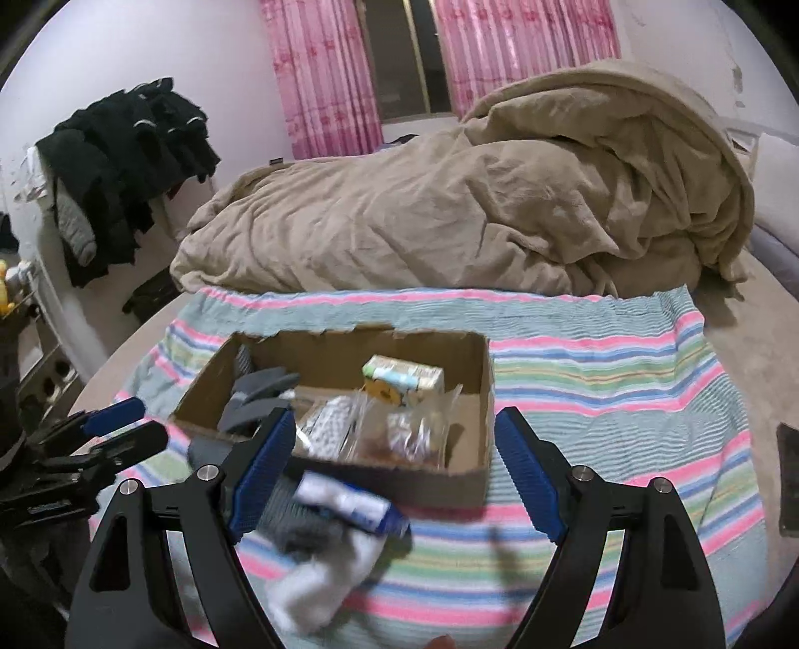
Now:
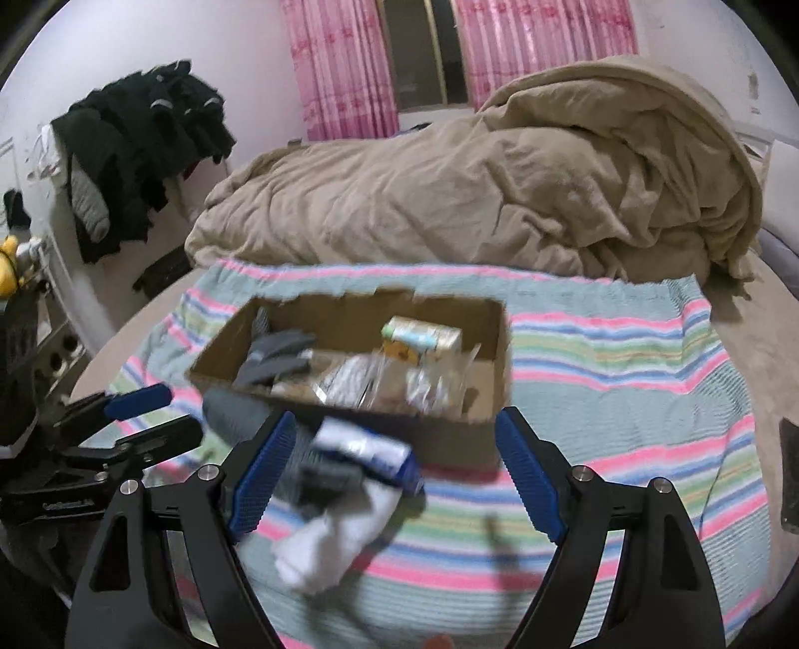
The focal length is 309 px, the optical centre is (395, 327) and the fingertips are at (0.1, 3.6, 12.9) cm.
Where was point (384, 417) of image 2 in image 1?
[364, 470]
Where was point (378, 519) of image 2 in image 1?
[363, 566]
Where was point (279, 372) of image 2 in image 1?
[261, 415]
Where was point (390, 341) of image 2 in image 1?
[371, 380]
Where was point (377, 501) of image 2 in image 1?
[362, 549]
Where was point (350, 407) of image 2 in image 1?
[331, 455]
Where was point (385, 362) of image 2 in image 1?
[367, 402]
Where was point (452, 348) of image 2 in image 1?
[434, 387]
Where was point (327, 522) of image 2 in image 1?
[316, 567]
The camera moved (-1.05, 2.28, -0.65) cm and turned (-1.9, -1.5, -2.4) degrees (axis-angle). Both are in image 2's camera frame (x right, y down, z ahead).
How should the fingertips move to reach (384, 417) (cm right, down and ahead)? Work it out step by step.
Same point in image 1: (364, 470)
Lens distortion: too large to triangulate
Depth by eye ≈ 16.7 cm
Right of the camera = (x - centre x) × depth / focal length = (384 - 395) × 16.7 / 309 = -0.6 cm
Down from the camera = (y - centre y) × depth / focal length = (417 - 327) × 16.7 / 309 = 4.9 cm
Offset = (right, down, depth) - fingertips = (-0.6, 4.9, 16.7) - (0.1, 3.6, 12.9) = (-0.7, 1.3, 3.8) cm
Between the fingers? no
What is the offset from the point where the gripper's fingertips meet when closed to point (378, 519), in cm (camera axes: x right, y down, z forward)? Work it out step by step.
Same point in image 1: (363, 566)
Lens distortion: too large to triangulate
Depth by eye ≈ 14.8 cm
Right of the camera ≈ -0.9 cm
Down from the camera ≈ 10.7 cm
Offset = (right, down, depth) - fingertips = (-0.9, 10.7, 14.8) - (0.1, 3.6, 12.9) = (-1.0, 7.1, 1.9) cm
Between the fingers? no
